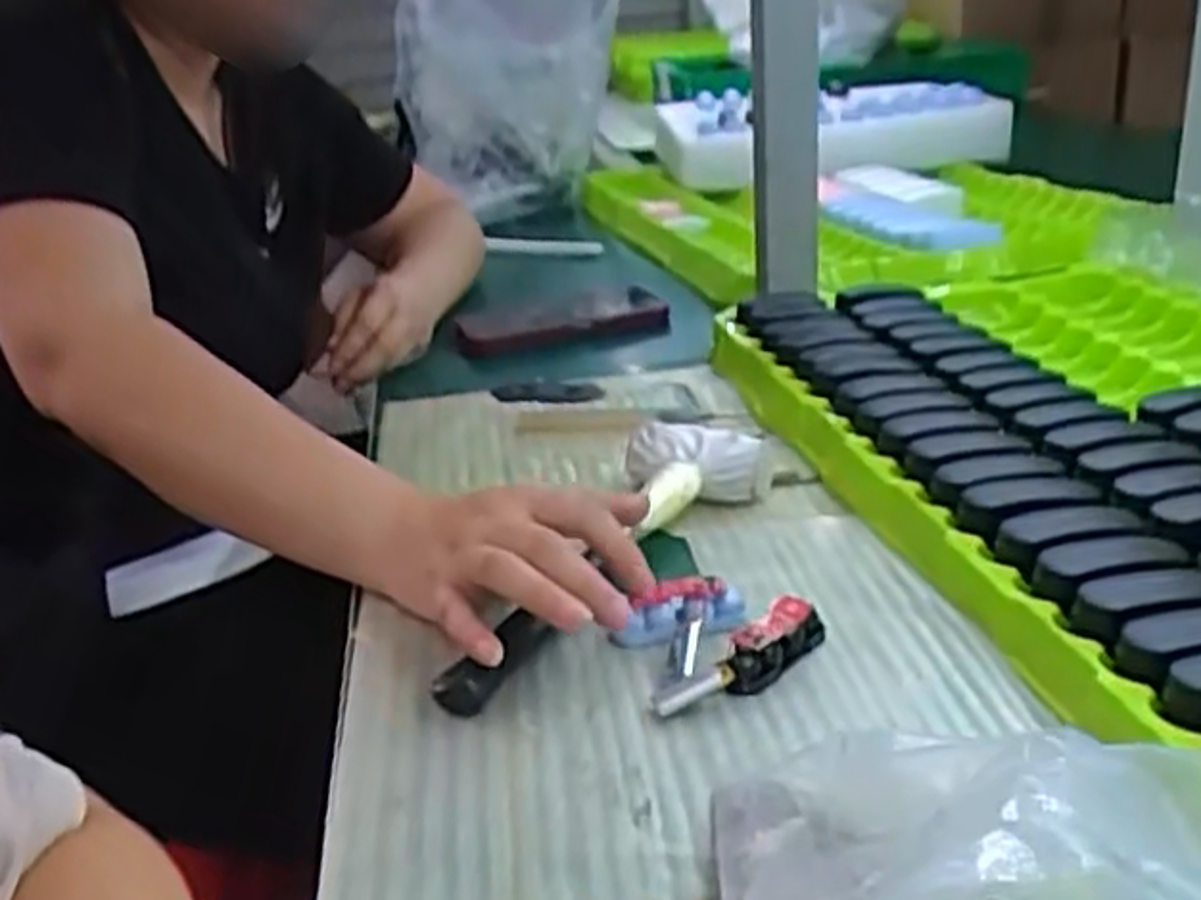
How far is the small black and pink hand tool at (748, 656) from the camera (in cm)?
50.6
